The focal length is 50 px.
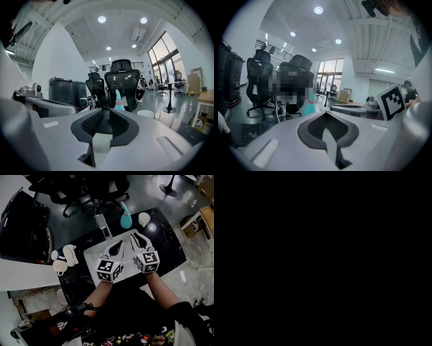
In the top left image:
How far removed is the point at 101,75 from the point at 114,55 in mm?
2931

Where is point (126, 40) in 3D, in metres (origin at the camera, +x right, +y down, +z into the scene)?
(1.893, -4.285, 3.860)

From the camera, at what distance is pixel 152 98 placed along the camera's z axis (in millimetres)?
2060

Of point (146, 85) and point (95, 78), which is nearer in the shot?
point (95, 78)

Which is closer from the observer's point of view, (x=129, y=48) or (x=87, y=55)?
(x=129, y=48)

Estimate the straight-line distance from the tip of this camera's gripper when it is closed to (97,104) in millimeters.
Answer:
1147

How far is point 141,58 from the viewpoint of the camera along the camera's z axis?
5.080 metres

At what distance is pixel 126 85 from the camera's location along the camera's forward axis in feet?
2.342

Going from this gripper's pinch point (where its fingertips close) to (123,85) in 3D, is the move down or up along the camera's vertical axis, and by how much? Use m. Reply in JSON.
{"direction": "up", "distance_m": 0.045}

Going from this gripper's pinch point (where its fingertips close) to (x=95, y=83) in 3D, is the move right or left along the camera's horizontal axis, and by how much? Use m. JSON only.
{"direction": "left", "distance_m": 0.253}

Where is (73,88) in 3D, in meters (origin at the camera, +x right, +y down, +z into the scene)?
(-1.197, 0.163, 1.606)

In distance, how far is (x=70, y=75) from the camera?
189.8cm

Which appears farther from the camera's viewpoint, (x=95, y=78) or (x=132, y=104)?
(x=95, y=78)

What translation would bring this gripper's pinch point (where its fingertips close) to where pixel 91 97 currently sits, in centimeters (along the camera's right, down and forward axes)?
(-7.8, 2.3, 16.3)

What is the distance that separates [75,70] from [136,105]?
9.281 feet

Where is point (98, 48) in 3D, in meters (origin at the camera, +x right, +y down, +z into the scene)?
(-0.948, -3.948, 4.708)

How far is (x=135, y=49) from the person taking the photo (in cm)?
478.7

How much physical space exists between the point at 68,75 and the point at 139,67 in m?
6.453

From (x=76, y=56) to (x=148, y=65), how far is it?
6.499 metres

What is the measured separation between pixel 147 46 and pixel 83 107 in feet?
23.334

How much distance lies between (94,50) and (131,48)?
4.281 m

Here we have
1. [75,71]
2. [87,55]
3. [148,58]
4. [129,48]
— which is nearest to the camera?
[75,71]

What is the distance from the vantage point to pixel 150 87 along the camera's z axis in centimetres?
398.8

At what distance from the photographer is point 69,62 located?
1.855m

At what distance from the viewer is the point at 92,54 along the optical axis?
5476 millimetres

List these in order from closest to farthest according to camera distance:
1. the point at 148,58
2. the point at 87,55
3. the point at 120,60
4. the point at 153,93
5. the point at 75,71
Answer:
the point at 120,60 < the point at 75,71 < the point at 153,93 < the point at 148,58 < the point at 87,55

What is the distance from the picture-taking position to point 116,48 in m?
4.985
